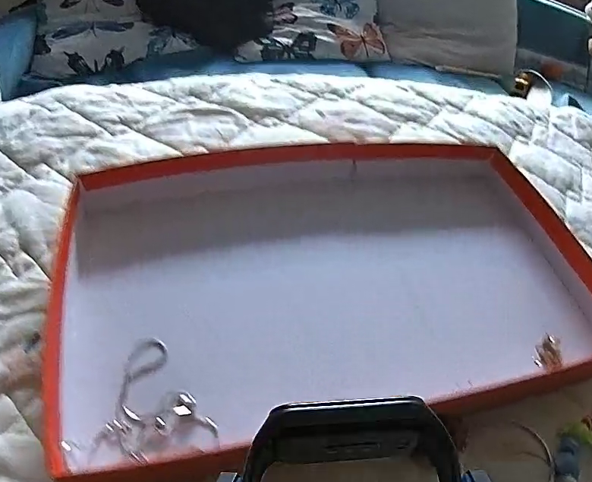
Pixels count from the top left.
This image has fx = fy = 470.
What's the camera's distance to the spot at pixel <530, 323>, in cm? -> About 26.8 cm
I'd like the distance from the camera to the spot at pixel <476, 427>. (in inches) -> About 8.4 in
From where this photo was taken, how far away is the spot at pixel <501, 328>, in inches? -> About 10.3 in
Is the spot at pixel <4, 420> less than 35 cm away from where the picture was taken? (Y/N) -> Y
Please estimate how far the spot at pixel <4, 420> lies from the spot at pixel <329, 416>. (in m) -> About 0.190 m
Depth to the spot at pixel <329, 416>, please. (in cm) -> About 10.5 cm
